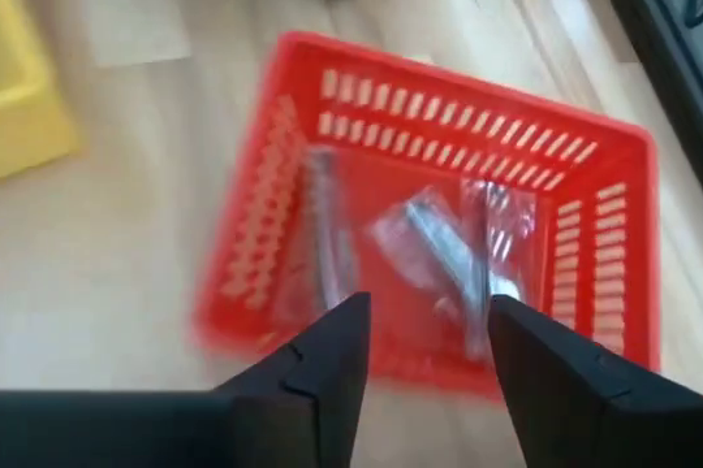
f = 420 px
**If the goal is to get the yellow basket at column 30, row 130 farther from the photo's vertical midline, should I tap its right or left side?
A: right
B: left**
A: right

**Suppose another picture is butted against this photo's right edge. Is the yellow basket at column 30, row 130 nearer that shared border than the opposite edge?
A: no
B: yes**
A: no

